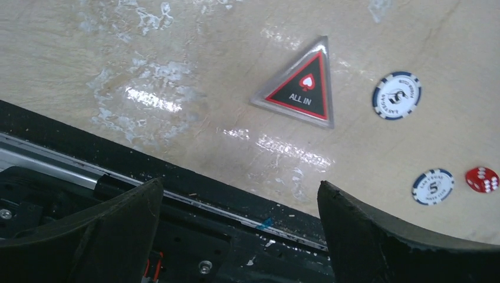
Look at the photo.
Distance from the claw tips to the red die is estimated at 9.2 inches.
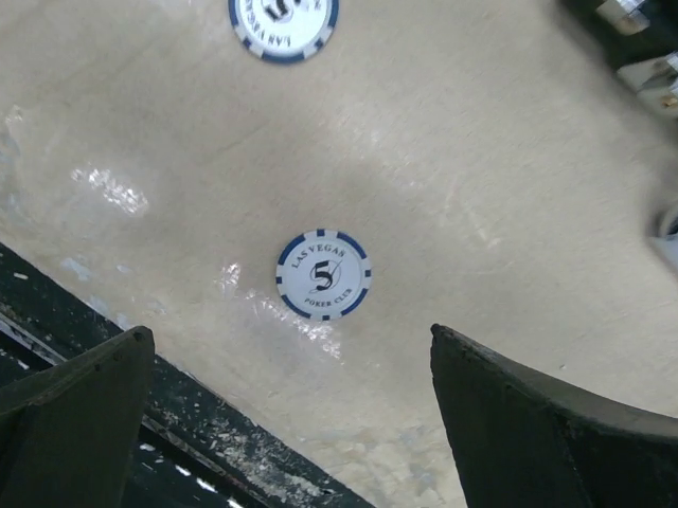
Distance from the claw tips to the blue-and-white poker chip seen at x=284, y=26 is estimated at 4.4 inches.
